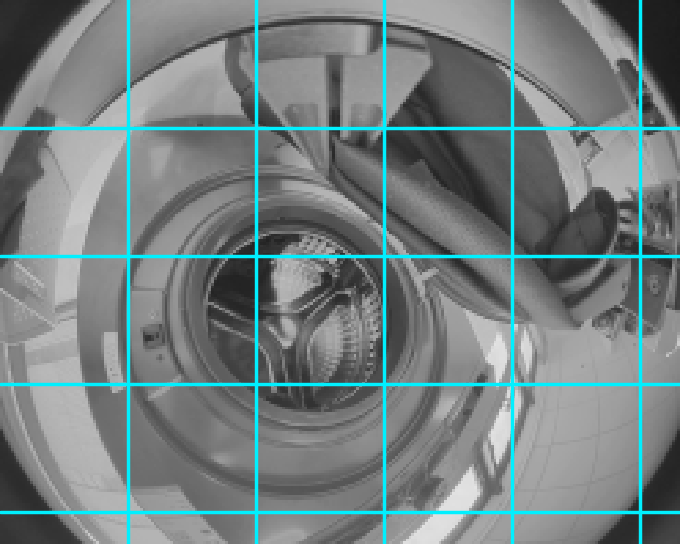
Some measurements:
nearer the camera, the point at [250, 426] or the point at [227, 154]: the point at [250, 426]
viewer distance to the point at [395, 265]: 12.3 in
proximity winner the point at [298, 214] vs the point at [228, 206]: the point at [228, 206]
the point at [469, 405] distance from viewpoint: 9.2 in
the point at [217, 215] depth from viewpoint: 8.0 in
